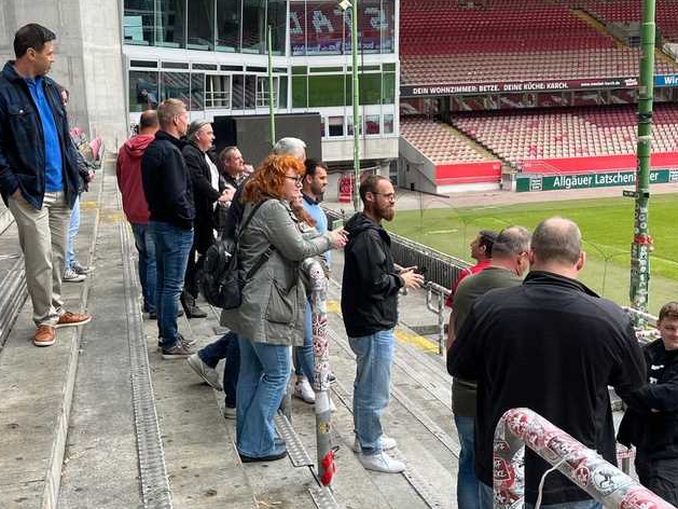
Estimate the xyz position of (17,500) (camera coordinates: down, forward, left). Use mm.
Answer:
(940, 2672, 1224)

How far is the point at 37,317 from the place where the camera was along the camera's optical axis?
4473 mm

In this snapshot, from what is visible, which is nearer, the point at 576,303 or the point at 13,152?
the point at 576,303

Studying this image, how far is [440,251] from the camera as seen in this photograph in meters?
15.4

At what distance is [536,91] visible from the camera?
44790mm

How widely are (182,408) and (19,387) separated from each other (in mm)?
1136

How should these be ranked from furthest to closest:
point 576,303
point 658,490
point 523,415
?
point 658,490 > point 576,303 > point 523,415

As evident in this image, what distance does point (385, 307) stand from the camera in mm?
4677

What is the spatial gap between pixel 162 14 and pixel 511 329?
2967 cm

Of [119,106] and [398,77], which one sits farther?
[398,77]

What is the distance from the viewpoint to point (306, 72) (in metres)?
36.0

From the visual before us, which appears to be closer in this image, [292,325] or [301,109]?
[292,325]

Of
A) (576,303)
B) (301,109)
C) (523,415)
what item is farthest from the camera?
(301,109)

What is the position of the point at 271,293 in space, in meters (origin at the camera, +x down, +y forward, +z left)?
(0.22, 4.03, 0.38)

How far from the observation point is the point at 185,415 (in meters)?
4.46

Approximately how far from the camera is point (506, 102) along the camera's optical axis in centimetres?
4584

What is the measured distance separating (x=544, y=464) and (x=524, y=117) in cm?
4481

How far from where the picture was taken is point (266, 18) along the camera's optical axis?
3465 centimetres

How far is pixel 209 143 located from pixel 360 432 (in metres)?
3.04

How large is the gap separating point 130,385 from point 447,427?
10.7ft

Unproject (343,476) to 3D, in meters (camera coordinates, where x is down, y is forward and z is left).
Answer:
(1.39, 4.57, -0.02)

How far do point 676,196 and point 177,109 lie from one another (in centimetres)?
2818

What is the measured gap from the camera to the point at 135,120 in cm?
2891
